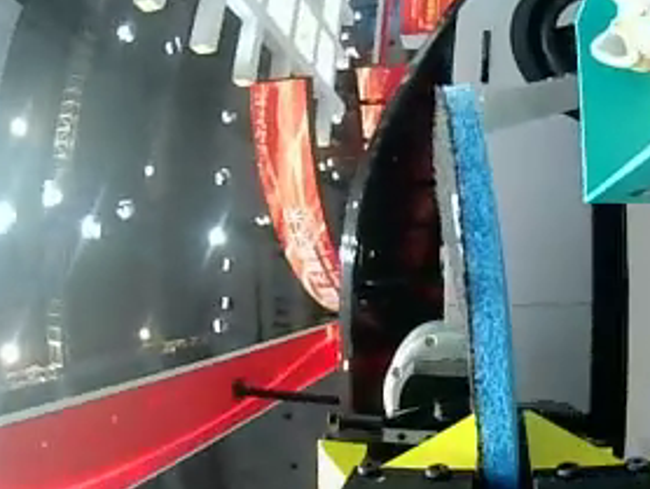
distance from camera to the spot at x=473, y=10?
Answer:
about 2.619 metres
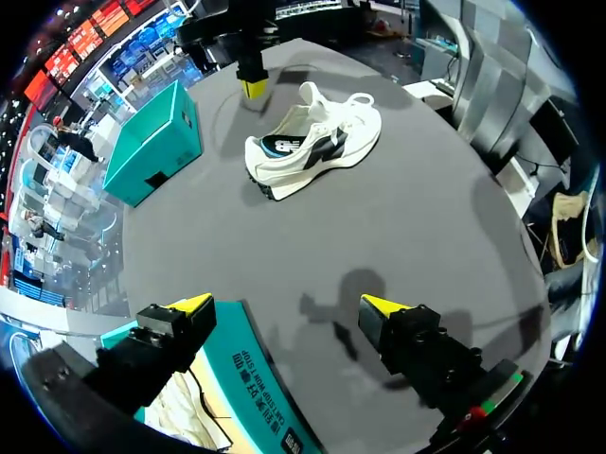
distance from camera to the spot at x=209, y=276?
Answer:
about 0.350 metres
